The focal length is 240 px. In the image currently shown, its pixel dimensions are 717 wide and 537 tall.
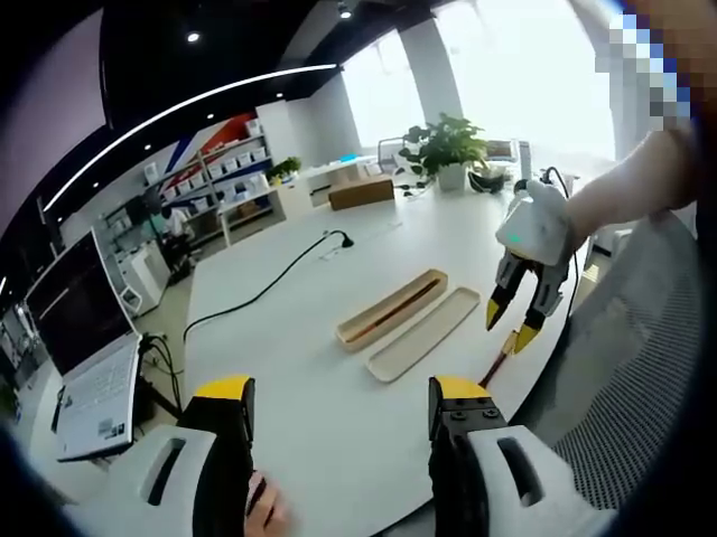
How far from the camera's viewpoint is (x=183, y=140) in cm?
393.3

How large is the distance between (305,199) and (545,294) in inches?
119.01

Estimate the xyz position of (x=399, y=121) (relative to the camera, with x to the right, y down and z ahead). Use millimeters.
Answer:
(776, -2332, 3098)

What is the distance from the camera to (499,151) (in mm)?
1559

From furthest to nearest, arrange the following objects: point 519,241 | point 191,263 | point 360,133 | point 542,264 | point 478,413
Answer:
point 360,133
point 191,263
point 542,264
point 519,241
point 478,413

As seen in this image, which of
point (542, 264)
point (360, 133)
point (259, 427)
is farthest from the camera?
point (360, 133)

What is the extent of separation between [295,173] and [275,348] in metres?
3.187

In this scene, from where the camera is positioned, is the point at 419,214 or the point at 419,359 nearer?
the point at 419,359

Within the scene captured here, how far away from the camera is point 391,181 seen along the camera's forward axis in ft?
3.279

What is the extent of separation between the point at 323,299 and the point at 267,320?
0.441ft

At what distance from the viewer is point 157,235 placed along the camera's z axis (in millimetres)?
2968

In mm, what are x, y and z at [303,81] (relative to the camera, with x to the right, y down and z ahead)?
(-1053, -4328, 4032)

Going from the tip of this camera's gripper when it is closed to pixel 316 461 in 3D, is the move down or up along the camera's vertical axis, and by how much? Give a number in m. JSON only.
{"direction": "down", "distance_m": 0.185}

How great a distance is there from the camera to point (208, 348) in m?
0.449

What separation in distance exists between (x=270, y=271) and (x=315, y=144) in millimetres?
5556

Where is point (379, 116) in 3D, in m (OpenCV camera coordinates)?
(0.504, -2.611, 3.375)

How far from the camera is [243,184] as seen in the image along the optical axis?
4.658 metres

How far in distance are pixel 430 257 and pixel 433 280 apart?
0.105m

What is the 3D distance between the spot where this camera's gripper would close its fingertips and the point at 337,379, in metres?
0.233

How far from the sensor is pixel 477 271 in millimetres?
460

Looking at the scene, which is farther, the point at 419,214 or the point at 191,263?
the point at 191,263

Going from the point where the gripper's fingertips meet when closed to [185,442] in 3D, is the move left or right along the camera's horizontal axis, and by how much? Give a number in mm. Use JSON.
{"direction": "left", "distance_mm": 50}

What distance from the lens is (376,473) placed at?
0.641 ft

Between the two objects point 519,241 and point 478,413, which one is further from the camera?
point 519,241

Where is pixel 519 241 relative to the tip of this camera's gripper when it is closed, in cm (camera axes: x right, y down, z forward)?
(16.1, -7.9, 5.4)

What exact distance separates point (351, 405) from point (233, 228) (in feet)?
16.743

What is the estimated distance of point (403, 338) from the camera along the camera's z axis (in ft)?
1.204
